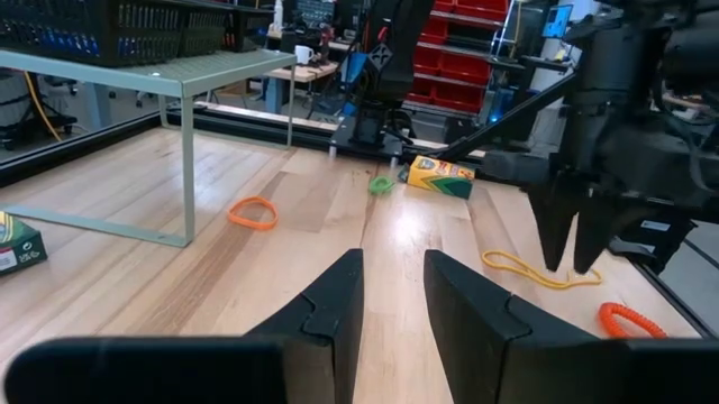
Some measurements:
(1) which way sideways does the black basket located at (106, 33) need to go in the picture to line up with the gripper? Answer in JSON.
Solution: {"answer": "right"}
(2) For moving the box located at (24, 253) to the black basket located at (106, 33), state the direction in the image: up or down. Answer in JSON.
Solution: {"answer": "up"}
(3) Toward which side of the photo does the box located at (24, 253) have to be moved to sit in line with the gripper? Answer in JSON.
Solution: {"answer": "right"}
